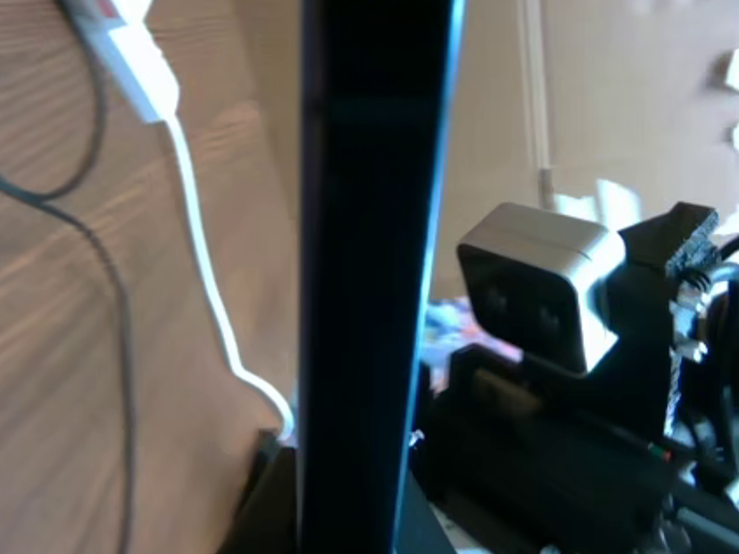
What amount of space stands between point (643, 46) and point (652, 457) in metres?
0.86

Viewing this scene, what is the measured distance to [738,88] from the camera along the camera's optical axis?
0.89 meters

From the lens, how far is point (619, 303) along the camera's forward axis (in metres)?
0.16

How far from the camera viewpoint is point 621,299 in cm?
16.3

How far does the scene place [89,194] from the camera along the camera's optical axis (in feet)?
1.42

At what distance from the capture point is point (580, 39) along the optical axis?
86.8 cm

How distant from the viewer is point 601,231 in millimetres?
162

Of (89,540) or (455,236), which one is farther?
(455,236)

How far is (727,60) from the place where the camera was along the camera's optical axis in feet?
2.87

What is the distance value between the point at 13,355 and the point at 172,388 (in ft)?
0.65

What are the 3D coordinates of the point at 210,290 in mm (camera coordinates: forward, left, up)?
(628, 180, -16)

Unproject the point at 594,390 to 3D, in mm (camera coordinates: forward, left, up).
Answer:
(195, -74, -38)

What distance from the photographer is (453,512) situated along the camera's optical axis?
0.22 m

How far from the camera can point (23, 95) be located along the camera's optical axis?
1.212 feet

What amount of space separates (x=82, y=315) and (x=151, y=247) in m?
0.13

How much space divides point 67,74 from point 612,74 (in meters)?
0.78

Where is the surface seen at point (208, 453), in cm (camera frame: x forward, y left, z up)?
(56.9, 16.6, -18.1)

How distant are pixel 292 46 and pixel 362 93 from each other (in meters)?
0.93

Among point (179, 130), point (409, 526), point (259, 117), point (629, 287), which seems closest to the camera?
point (409, 526)

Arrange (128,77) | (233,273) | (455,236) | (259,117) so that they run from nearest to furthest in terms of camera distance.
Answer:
1. (128,77)
2. (233,273)
3. (259,117)
4. (455,236)

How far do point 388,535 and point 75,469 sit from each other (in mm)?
382

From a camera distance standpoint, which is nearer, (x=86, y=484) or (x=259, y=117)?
(x=86, y=484)
